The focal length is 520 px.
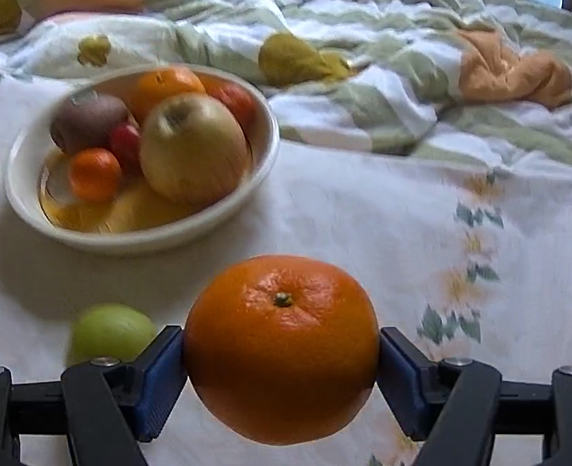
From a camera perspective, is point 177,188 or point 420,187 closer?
point 177,188

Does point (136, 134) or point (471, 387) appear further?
point (136, 134)

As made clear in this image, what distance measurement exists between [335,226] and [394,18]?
0.74 m

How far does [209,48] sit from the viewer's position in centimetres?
80.7

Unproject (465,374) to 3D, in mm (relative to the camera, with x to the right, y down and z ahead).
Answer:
(34, 27, 94)

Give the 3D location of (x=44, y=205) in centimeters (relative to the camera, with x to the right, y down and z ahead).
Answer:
(-17.0, -1.8, 34.4)

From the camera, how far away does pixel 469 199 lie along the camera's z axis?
14.35 inches

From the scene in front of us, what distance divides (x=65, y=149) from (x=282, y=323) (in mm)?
299

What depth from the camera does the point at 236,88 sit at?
378 mm

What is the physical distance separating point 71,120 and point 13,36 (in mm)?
804

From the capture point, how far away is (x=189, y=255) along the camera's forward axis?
32.5cm

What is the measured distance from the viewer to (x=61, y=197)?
35.1cm

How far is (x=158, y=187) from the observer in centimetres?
33.0

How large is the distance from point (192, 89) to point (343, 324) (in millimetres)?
289

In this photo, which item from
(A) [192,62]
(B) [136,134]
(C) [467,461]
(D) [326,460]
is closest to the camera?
(C) [467,461]

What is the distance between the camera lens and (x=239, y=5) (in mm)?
907

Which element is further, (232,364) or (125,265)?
(125,265)

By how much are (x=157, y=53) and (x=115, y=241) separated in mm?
614

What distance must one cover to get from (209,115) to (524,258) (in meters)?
0.22

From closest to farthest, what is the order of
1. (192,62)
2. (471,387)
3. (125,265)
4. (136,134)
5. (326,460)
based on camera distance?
(471,387) → (326,460) → (125,265) → (136,134) → (192,62)

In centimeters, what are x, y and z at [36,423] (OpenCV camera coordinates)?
(-4.5, 3.5, 8.3)

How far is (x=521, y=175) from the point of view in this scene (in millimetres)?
366

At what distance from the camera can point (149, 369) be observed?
0.11m
